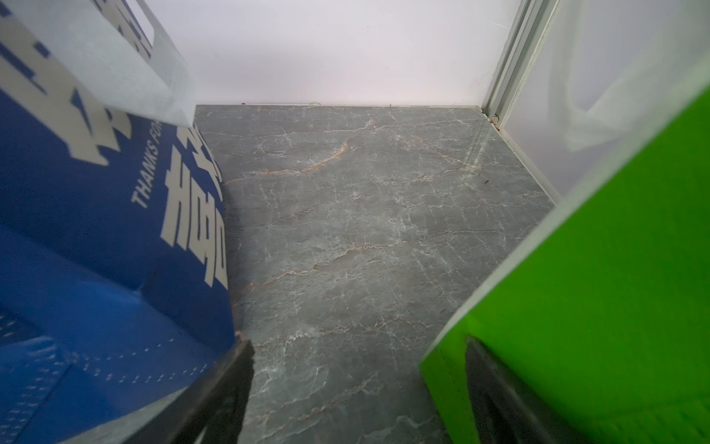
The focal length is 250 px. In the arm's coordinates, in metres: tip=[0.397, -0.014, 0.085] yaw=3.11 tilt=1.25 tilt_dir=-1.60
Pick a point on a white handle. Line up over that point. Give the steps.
White handle: pixel (141, 96)
Where the gripper would land: (356, 401)
Gap right in the picture ≈ -0.099 m
Gap up in the picture ≈ 0.081 m
Picture right, in the arm's axes = (cos(yaw), sin(yaw)) = (cos(3.11), sin(3.11)) = (-1.000, 0.032)
Picture up, in the arm's axes = (-sin(yaw), cos(yaw)) = (-0.032, -1.000)
Move = gap right × picture right + gap up × picture up = -0.099 × (-1.000, 0.032) + 0.081 × (-0.032, -1.000) = (0.096, -0.084) m
New position = tip + move = (0.397, -0.014) + (0.096, -0.084) = (0.493, -0.098) m
Distance to move = √(0.096² + (-0.084)²) = 0.128 m
Lined up already (within 0.02 m)? 0.128 ≥ 0.02, so no
